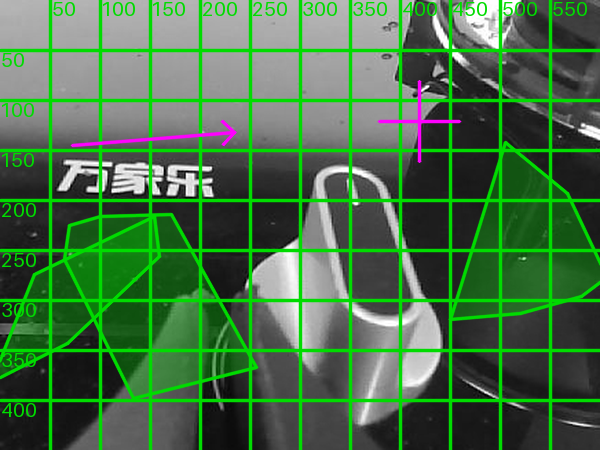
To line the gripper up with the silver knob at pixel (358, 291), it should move one inch to the right and zero inches up.
